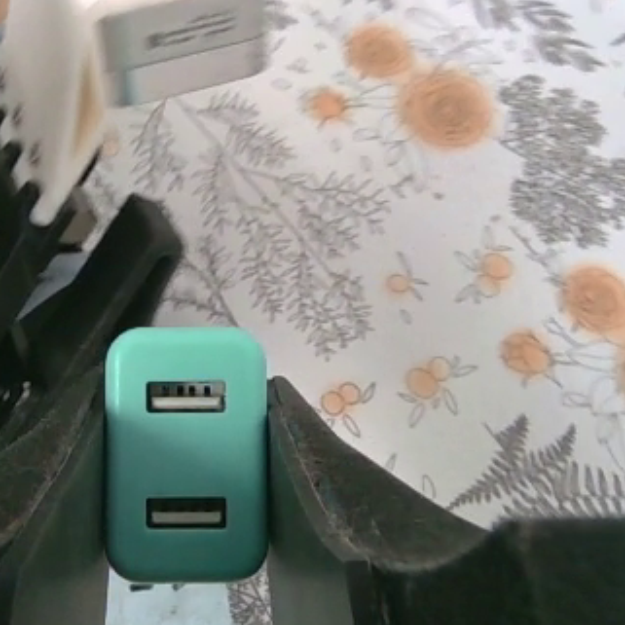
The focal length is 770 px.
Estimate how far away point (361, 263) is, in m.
0.327
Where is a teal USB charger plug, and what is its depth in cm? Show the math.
Pixel: (185, 388)
Endpoints: (186, 330), (186, 581)
Span in the image = 581 - 330 = 251 px
Actual span ≈ 3.8 cm
Depth = focal length · actual span / span in the image = 770 · 3.8 / 251 = 11.7 cm
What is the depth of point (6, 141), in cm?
20.2
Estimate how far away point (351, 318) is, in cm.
31.9
